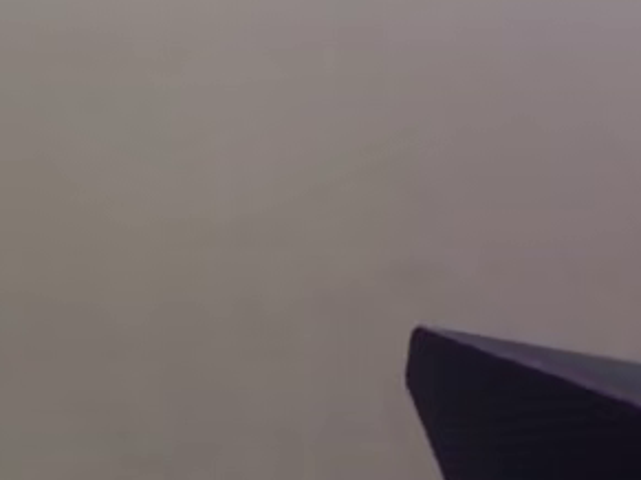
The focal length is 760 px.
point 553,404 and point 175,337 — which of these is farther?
point 175,337

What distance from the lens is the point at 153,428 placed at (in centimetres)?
26.3

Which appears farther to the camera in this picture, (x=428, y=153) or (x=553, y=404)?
(x=428, y=153)

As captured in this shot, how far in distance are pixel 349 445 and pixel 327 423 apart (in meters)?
0.01

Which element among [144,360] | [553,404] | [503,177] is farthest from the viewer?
[503,177]

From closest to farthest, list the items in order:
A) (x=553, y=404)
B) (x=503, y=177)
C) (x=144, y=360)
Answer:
(x=553, y=404)
(x=144, y=360)
(x=503, y=177)

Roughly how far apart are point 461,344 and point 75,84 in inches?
11.70

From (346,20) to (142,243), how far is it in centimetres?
17.5

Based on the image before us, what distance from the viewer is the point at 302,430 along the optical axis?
27.1 centimetres

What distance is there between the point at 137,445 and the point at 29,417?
0.04 meters

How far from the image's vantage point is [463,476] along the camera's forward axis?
0.10m

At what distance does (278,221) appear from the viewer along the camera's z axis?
32.1 centimetres

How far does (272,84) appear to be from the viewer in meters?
0.36

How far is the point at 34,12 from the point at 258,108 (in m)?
0.14

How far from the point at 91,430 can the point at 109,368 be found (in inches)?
1.00

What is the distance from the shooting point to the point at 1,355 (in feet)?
0.88

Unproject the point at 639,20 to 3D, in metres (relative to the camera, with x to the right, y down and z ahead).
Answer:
(0.207, -0.130, 0.438)

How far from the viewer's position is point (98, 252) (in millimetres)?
300

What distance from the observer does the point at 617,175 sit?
0.36 meters

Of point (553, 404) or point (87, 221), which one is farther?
point (87, 221)

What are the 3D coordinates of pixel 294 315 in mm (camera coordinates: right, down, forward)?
(-10, 30, 296)

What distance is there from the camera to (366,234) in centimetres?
32.2

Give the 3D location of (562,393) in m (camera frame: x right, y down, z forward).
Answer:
(0.026, 0.017, 0.078)
